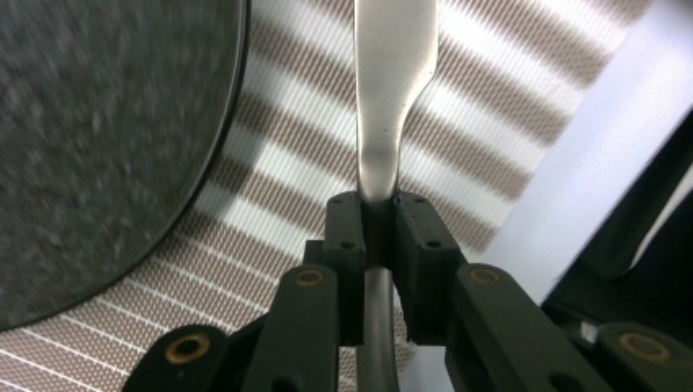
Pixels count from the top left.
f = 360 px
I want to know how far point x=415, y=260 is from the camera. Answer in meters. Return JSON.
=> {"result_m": 0.077}
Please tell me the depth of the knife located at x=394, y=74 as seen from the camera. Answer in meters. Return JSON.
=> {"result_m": 0.097}
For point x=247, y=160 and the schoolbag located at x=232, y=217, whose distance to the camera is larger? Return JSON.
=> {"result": null}
